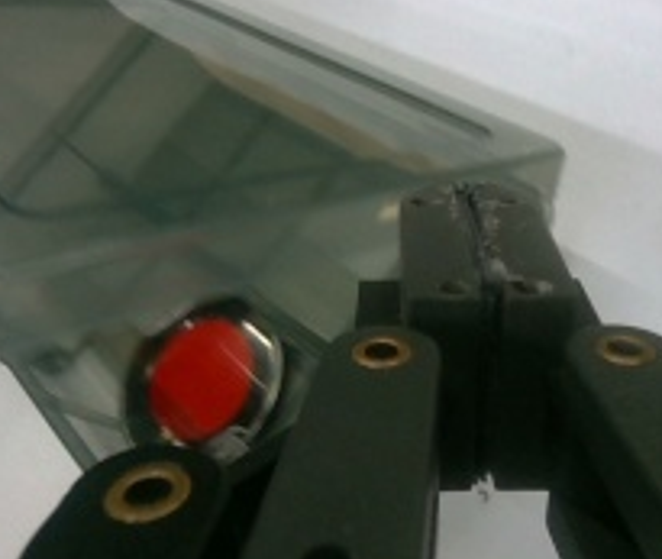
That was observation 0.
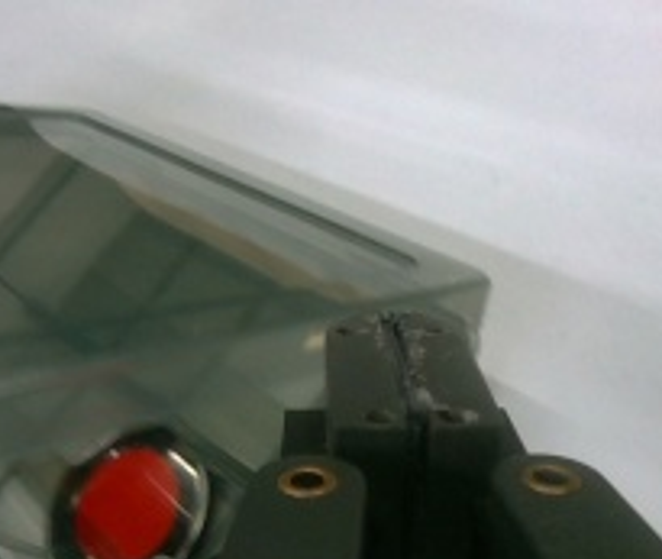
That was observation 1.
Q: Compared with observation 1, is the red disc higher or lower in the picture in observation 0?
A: higher
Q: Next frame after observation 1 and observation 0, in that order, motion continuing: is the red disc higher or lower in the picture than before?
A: higher
